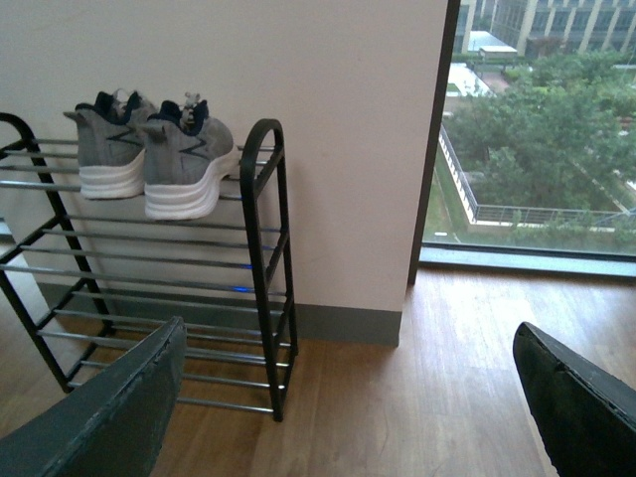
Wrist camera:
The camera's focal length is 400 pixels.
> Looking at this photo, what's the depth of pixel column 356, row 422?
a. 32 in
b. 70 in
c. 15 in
a. 32 in
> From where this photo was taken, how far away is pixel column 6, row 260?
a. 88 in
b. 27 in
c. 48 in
b. 27 in
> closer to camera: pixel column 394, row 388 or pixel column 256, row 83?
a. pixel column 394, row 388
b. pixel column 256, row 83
b. pixel column 256, row 83
